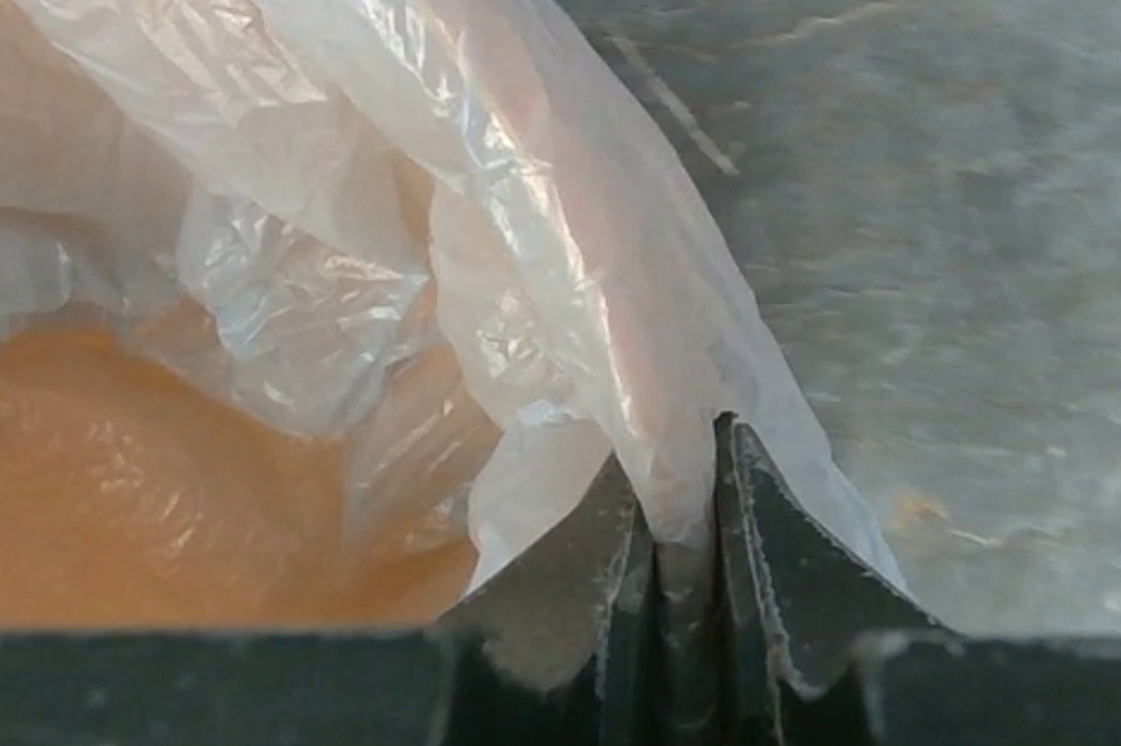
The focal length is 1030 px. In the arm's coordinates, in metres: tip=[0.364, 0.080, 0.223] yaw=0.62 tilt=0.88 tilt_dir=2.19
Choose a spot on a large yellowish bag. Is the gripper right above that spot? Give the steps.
Large yellowish bag: pixel (222, 279)
Where the gripper would land: (700, 370)
Gap right in the image: about -0.113 m
Gap up in the image: about 0.028 m
Image right, in the arm's axes = (cos(yaw), sin(yaw)) = (cos(0.62), sin(0.62)) = (0.814, 0.581)
Image up, in the arm's axes = (-sin(yaw), cos(yaw)) = (-0.581, 0.814)
Move = gap right * image right + gap up * image up = -0.113 * (0.814, 0.581) + 0.028 * (-0.581, 0.814) = (-0.108, -0.043) m
Target = tip + move = (0.364, 0.080) + (-0.108, -0.043) = (0.256, 0.037) m
Distance to move = sqrt((-0.108)^2 + (-0.043)^2) = 0.116 m
Lined up (within 0.02 m)? 0.116 >= 0.02, so no
